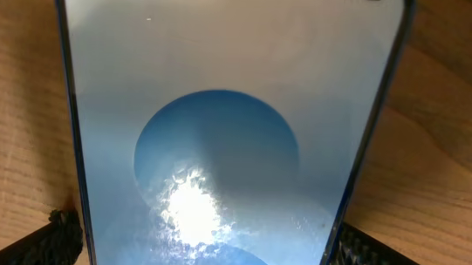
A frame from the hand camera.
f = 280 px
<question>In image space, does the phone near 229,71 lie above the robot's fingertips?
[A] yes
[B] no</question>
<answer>A</answer>
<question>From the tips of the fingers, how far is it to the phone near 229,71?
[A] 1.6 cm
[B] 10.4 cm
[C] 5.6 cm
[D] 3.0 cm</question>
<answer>C</answer>
